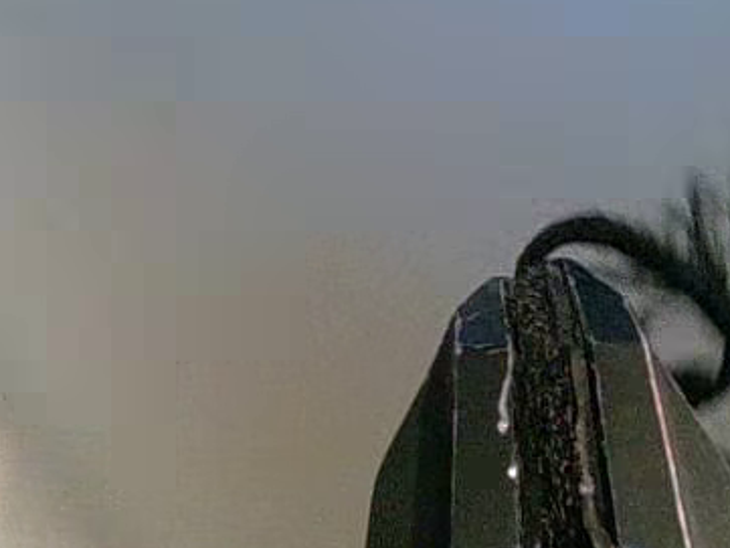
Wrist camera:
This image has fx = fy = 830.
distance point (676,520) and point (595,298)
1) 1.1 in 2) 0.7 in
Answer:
1) 1.1 in
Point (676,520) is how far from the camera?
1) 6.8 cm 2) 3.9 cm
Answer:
1) 6.8 cm
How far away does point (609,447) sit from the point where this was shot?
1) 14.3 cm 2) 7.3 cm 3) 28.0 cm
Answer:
2) 7.3 cm
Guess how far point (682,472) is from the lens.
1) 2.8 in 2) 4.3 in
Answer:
1) 2.8 in
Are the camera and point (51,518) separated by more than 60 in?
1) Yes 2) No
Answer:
2) No
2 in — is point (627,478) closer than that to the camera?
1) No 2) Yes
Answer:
1) No
